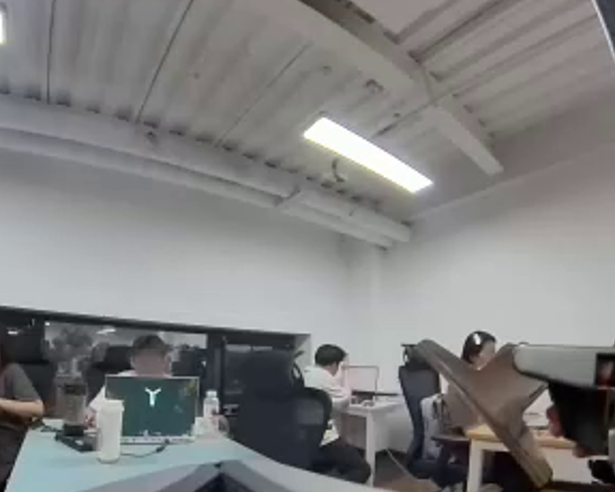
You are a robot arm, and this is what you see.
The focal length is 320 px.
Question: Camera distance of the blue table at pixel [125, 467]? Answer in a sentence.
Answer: The depth is 0.64 metres.

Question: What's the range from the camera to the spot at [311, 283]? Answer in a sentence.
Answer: It's about 3.39 metres away.

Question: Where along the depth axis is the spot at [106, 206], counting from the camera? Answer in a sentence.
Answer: I'd say 2.17 metres.

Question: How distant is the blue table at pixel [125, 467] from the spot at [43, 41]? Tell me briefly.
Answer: Somewhere around 2.21 metres.

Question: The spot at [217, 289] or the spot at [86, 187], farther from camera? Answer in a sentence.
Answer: The spot at [217, 289] lies farther out.

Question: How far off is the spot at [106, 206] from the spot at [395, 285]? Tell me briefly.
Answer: Estimated: 2.87 metres.

